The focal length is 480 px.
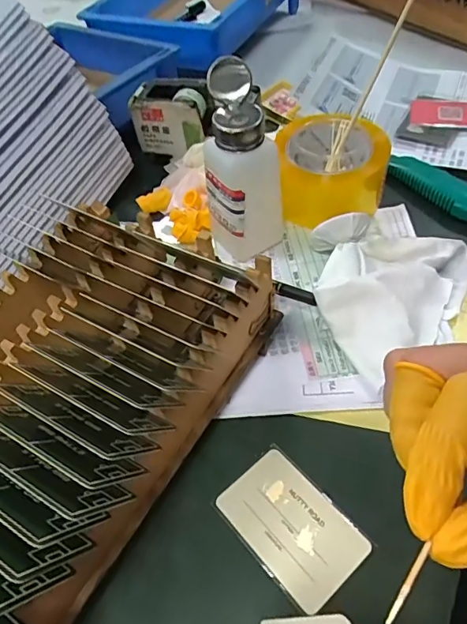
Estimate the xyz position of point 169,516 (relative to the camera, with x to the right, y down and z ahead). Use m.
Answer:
(-0.040, 0.130, 0.302)

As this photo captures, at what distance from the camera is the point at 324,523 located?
0.961 feet

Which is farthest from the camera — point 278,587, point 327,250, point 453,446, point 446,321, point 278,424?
point 327,250

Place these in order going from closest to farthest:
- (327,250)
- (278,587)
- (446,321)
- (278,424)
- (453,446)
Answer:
(453,446)
(278,587)
(278,424)
(446,321)
(327,250)

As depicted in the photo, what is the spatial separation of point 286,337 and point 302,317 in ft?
0.081

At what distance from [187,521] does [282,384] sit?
116 millimetres

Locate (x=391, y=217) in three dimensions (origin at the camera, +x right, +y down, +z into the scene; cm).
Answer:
(15.1, -9.0, 45.6)

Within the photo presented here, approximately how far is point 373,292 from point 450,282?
0.077 meters

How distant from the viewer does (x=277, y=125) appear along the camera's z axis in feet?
1.856

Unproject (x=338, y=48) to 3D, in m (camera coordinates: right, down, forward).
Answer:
(0.123, -0.309, 0.561)

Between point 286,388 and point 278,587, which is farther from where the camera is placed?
point 286,388

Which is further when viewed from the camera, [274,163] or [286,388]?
[274,163]

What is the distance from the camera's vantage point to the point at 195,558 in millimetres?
288

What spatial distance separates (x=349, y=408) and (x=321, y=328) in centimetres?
7.2

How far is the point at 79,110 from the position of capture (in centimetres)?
44.1

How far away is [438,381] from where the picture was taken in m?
0.168

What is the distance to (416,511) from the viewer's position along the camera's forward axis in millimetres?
152

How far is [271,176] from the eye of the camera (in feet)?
1.324

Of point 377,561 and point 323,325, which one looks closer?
point 377,561

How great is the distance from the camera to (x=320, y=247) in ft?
1.412

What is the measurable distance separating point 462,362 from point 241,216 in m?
0.259

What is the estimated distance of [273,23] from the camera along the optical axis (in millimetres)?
707

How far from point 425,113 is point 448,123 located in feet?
0.112
